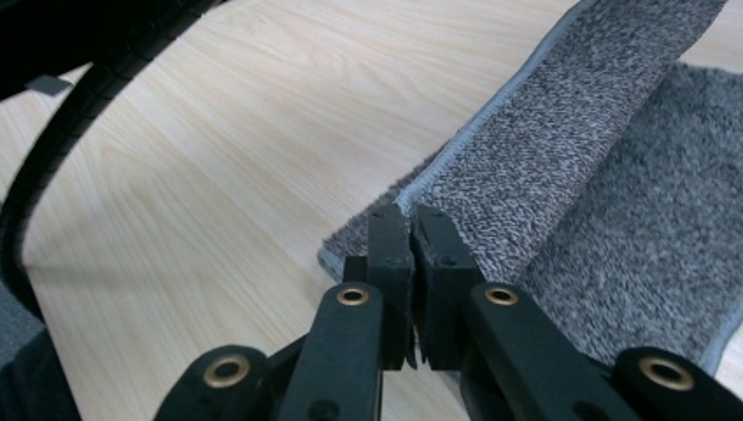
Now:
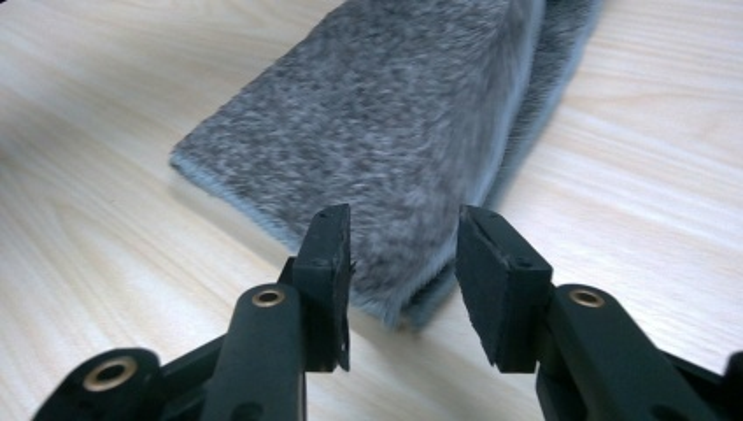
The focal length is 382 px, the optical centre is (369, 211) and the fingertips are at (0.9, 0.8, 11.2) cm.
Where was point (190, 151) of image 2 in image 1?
[333, 244]
